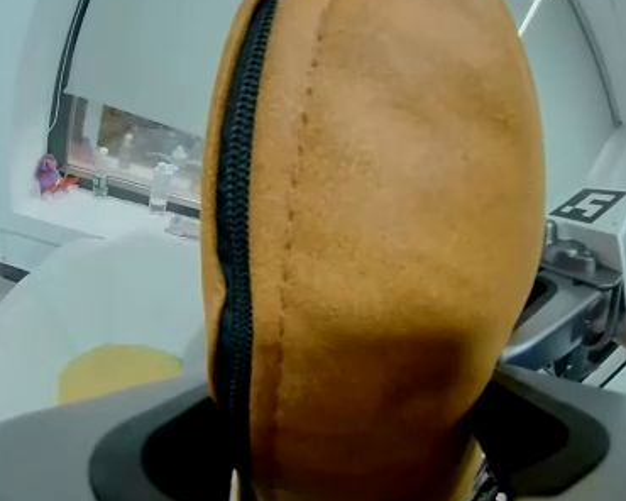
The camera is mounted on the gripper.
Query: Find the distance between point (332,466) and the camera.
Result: About 0.066 metres.
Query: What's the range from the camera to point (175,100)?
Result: About 0.886 metres.
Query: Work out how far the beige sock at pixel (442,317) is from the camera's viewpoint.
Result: Not found.
